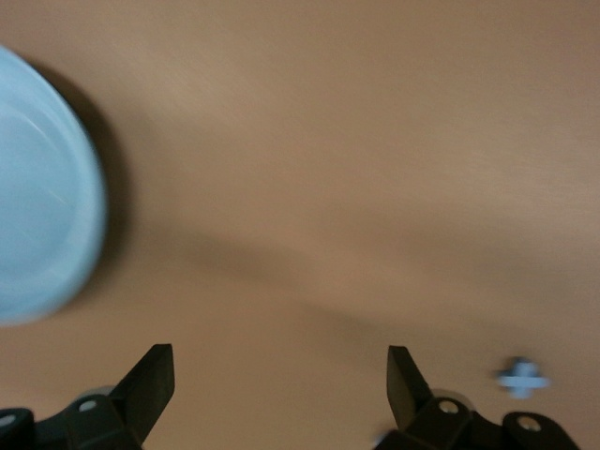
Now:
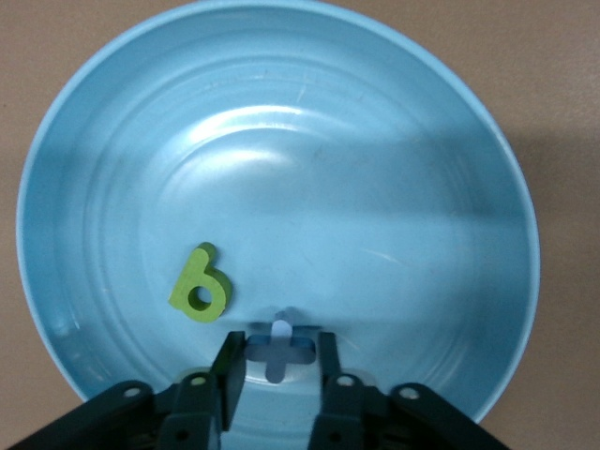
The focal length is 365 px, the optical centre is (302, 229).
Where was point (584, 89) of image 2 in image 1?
[161, 138]
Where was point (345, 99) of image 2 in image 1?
[41, 103]
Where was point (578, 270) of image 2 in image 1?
[152, 233]
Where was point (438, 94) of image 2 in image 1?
[66, 114]
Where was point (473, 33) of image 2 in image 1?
[114, 92]
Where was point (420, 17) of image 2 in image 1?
[90, 75]
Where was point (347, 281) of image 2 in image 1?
[30, 203]
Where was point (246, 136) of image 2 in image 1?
out of view
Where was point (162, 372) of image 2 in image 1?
out of view
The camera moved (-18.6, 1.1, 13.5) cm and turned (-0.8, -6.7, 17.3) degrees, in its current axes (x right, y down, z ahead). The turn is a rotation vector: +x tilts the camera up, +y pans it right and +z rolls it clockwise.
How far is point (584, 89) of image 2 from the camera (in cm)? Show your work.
Same point in image 1: (161, 138)
Lens distortion: small
Corrected for the turn = (161, 138) rotated by (0.8, 6.7, -17.3) degrees = (187, 175)
Shift in x = 187 − 584 = -397 px
Pixels from centre = 187 − 302 = -115 px
Depth = (focal length × move right − pixels from centre × move ahead) ÷ shift = (365 × (-18.6) − (-115) × 13.5) ÷ (-397) = (-6789 − (-1552.5)) ÷ (-397) = -5236.5 ÷ (-397) = 13.2 cm
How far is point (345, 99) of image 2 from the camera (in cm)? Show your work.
Same point in image 1: (41, 103)
Lens distortion: small
Corrected for the turn = (41, 103) rotated by (0.8, 6.7, -17.3) degrees = (76, 178)
Shift in x = 76 − 345 = -269 px
Pixels from centre = 76 − 302 = -226 px
Depth = (focal length × move right − pixels from centre × move ahead) ÷ shift = (365 × (-18.6) − (-226) × 13.5) ÷ (-269) = (-6789 − (-3051)) ÷ (-269) = -3738 ÷ (-269) = 13.9 cm
